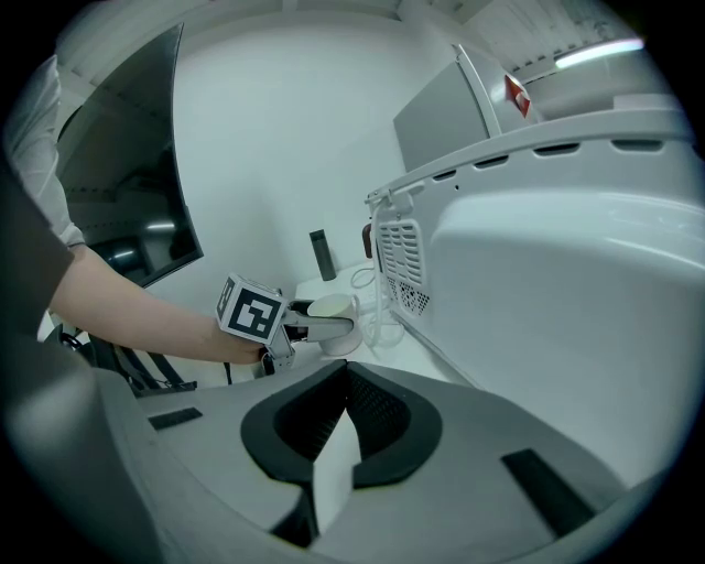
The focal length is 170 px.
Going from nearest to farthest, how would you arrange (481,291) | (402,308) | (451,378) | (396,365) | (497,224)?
(497,224), (481,291), (451,378), (396,365), (402,308)

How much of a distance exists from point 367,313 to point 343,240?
0.504 metres

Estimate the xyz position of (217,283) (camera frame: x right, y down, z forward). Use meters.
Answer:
(-0.661, 0.006, 0.718)

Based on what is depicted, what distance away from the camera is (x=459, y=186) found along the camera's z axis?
0.107 meters

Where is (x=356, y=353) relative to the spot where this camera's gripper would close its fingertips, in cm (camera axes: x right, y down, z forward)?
(2.3, 7.7, 18.5)

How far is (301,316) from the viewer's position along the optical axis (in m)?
0.223

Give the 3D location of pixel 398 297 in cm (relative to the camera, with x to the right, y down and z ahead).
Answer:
(9.1, 2.8, 29.0)

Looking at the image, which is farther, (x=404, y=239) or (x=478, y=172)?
(x=404, y=239)

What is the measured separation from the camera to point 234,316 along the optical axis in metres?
0.162

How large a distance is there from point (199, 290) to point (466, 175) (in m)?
1.061

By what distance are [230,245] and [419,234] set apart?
0.827m

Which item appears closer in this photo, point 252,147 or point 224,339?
point 224,339

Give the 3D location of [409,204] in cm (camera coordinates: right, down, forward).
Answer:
(7.1, -9.0, 17.5)

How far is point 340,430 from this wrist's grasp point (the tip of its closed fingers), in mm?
145

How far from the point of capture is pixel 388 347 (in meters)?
0.282

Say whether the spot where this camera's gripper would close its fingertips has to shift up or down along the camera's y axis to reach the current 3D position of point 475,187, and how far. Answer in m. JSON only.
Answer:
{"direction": "up", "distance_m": 0.123}

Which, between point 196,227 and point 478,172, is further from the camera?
point 196,227

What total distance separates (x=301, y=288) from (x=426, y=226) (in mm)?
650

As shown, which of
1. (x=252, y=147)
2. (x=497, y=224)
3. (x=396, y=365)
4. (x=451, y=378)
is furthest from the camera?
(x=252, y=147)

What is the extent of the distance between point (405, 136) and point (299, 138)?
52.3cm

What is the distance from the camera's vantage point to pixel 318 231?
666mm

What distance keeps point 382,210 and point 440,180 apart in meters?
0.115

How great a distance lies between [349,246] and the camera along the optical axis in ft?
2.713

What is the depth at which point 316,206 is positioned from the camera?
736 mm

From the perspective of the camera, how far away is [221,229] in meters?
0.658

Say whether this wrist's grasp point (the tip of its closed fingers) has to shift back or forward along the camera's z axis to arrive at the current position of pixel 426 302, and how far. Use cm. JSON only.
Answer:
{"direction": "forward", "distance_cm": 10.2}

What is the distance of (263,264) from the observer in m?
0.752
